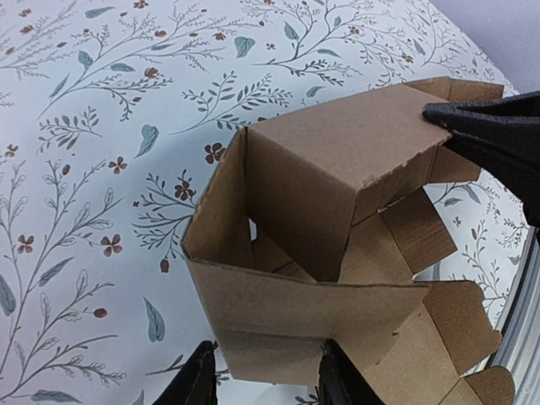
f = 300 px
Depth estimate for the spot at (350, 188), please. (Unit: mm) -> Maybe 79 millimetres.
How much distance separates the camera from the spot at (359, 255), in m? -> About 0.204 metres from the camera.
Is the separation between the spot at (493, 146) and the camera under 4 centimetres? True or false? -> false
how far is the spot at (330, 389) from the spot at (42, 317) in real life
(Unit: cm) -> Approximately 16.7 centimetres.
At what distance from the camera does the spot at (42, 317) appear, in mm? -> 139 millimetres or so.
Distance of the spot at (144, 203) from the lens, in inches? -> Estimated at 7.2 inches.
